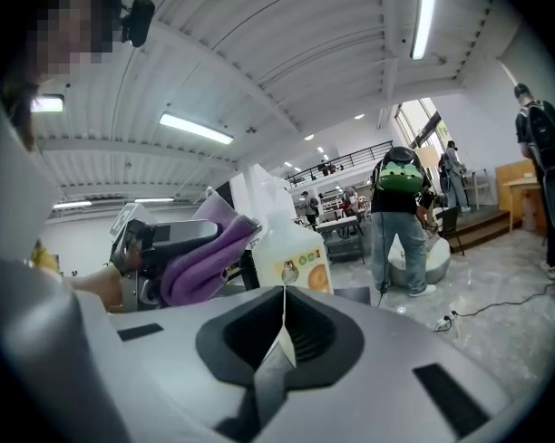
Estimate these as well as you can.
**Work out how far the point at x=180, y=134 is from the camera's viewpoint. Roughly is fine. Say it as you would aloud.**
One hundred ninety-nine centimetres

**Next: the point at x=286, y=280 or the point at x=248, y=146, which is closer to the camera?**
The point at x=286, y=280

**What is the direct line distance between the point at x=296, y=238 and the point at x=218, y=248? Roughly is fine. Say it as you would aloud.**
Ten centimetres

**Tell me how far into the scene the point at x=218, y=248 sits, measured from the camera. Roughly is fine. Say it as you would aloud.**
Fifteen centimetres

